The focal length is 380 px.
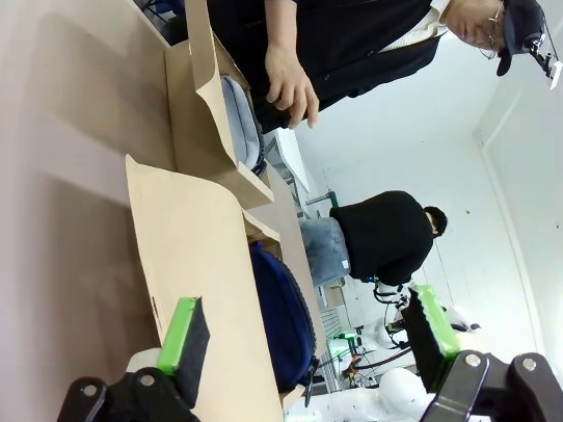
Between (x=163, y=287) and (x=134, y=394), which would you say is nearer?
(x=134, y=394)

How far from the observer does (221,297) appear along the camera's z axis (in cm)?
32.2

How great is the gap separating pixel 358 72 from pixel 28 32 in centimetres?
69.7

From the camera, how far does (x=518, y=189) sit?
3427 millimetres

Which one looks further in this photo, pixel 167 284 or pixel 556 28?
pixel 556 28

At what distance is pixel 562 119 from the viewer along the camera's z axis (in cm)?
251.3

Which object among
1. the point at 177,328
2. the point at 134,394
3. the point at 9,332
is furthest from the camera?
the point at 9,332

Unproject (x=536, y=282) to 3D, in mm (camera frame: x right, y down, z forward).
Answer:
(2712, 771, 3334)

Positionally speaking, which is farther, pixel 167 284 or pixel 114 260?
pixel 114 260

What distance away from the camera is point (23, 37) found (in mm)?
245

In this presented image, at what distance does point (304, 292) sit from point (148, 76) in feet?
2.595

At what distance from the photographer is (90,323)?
266mm

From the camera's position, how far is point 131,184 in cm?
25.8

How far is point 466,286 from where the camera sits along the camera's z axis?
3.608 m

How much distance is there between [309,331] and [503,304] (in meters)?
3.880

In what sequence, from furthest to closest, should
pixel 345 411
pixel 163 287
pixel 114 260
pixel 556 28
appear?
pixel 556 28
pixel 345 411
pixel 114 260
pixel 163 287

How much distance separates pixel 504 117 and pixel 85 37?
404.0 centimetres

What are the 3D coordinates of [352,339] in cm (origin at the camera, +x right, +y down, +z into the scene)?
(47.3, 86.0, 240.1)

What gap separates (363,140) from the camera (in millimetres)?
3730

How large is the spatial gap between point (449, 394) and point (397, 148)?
13.489 ft

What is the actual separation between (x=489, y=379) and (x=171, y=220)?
0.824 ft

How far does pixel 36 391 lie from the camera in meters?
0.190

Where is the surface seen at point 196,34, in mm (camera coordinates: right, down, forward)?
(-74, -152, 297)
